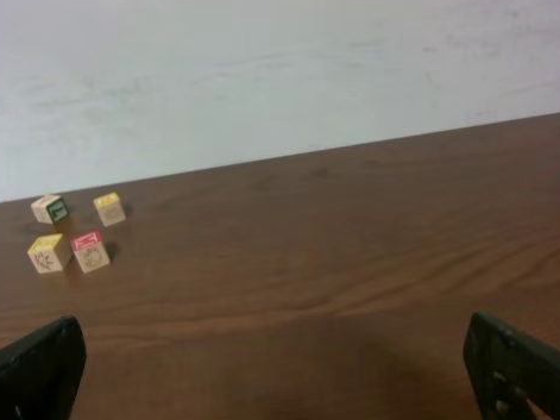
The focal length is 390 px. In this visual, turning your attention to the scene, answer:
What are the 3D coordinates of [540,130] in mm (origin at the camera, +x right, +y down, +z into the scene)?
(385, -118, 580)

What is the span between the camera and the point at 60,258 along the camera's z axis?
1.368 feet

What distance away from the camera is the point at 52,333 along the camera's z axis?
0.269 ft

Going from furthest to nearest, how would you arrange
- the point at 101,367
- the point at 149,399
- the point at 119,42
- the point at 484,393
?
the point at 119,42 > the point at 101,367 > the point at 149,399 > the point at 484,393

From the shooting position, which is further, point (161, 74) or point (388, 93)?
point (388, 93)

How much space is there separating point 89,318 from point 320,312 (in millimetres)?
211

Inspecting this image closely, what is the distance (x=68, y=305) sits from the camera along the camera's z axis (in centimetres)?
36.8

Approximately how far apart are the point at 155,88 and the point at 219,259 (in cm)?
29.0

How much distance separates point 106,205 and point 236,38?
28.0 centimetres

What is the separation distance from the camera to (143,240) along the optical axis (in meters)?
0.451

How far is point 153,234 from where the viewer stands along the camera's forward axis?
0.459 m

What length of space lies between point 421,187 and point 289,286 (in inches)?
8.96

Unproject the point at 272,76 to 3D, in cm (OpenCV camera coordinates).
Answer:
(-1.1, -19.0, 54.9)

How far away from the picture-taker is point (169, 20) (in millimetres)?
500

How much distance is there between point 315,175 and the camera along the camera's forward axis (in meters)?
0.542

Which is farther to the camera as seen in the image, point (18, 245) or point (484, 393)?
point (18, 245)

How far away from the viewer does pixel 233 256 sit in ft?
1.323

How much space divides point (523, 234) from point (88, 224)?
19.90 inches

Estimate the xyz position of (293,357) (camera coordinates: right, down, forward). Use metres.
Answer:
(0.009, 0.110, 0.289)

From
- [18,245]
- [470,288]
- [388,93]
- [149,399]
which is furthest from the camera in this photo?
[388,93]

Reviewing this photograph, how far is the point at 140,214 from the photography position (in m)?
0.506

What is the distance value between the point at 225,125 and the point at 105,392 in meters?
0.400
